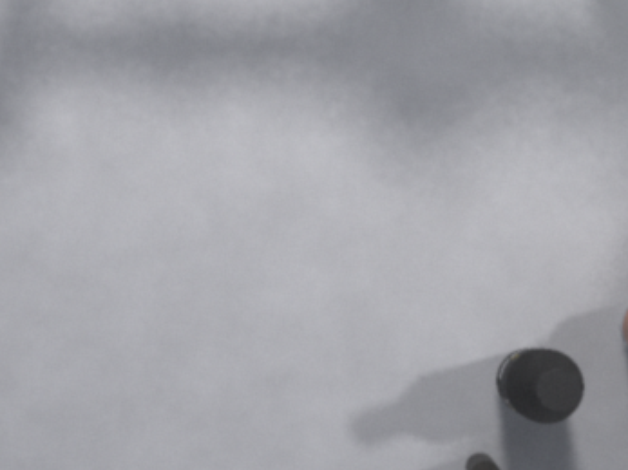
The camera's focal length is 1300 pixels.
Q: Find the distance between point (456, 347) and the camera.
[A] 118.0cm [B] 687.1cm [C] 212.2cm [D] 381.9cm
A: A
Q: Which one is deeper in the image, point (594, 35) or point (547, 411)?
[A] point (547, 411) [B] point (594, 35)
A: B
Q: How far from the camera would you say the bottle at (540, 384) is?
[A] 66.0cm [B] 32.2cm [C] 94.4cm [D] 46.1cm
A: C
